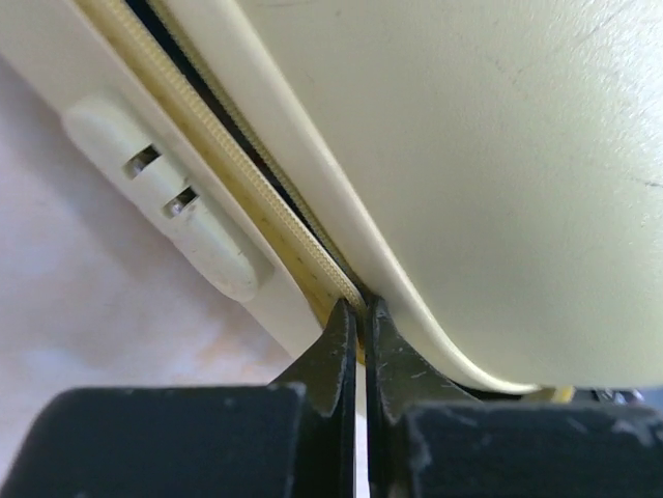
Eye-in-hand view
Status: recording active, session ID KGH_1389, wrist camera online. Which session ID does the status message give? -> The session ID is KGH_1389.
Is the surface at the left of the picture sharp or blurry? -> The surface at the left looks blurry.
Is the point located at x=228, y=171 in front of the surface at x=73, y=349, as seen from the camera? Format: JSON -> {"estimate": true}
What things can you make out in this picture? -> I can see dark gripper fingers, a large cream-coloured panel, a pale strip with a raised piece that has two slots, some ribbed cord-like edging, and a blurry pale surface.
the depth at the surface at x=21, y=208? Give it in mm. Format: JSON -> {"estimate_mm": 194}
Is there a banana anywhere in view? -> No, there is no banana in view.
